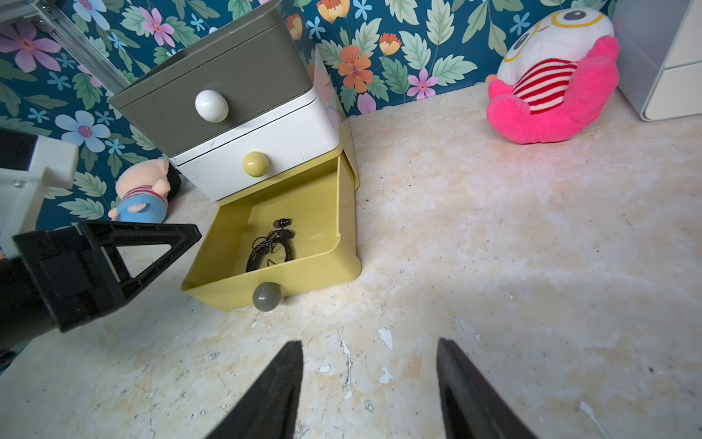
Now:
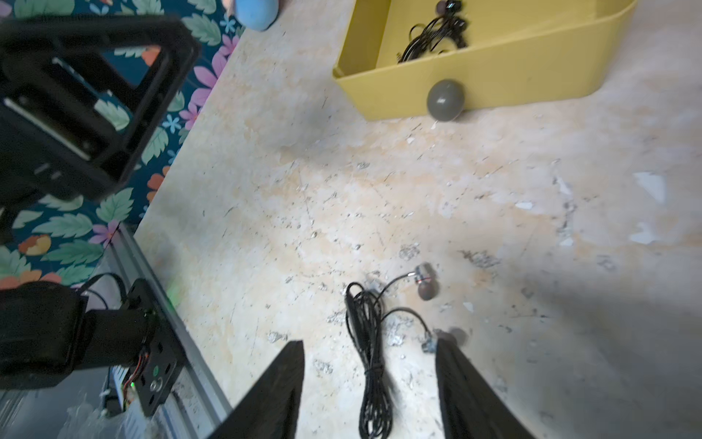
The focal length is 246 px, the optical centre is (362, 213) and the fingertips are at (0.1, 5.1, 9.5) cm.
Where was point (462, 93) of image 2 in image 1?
[277, 289]
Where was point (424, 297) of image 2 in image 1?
out of view
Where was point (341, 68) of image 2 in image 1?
[189, 281]
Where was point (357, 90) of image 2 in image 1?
[204, 295]
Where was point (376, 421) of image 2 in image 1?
out of view
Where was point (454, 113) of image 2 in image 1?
[275, 303]
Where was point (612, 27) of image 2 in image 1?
[335, 253]
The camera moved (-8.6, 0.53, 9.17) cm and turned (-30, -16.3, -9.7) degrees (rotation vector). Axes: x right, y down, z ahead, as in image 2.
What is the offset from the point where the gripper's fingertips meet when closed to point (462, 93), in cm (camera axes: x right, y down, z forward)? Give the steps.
Same point in image 1: (277, 289)
Lens distortion: small
Without the rotation = (277, 289) rotated by (30, 16.3, 9.7) degrees = (352, 147)
Shift in x = 352 - 462 = -110 px
Pixels from centre = 352 - 362 = -10 px
Depth = (focal length · move right - pixels from centre · move ahead) / shift = (246 · (-8.6) - (-10) · 9.17) / (-110) = (-2115.6 - (-91.7)) / (-110) = -2023.9 / (-110) = 18.4 cm
Right of the camera ≈ 7.5 cm
Down from the camera ≈ -8.4 cm
Offset = (right, down, depth) - fingertips = (7.5, -8.4, 18.4) - (0.1, 5.1, 9.5) = (7.4, -13.5, 8.9) cm
Would closing now pinch that exact spot? no
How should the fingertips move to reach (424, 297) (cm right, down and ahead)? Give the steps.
Same point in image 1: out of view, so can't triangulate
Depth by eye ≈ 17.5 cm
Right of the camera ≈ 4.4 cm
Down from the camera ≈ 5.6 cm
Offset = (right, down, depth) - fingertips = (4.4, 5.6, 17.5) - (0.1, 5.1, 9.5) = (4.3, 0.5, 8.0) cm
Would closing now pinch that exact spot? no
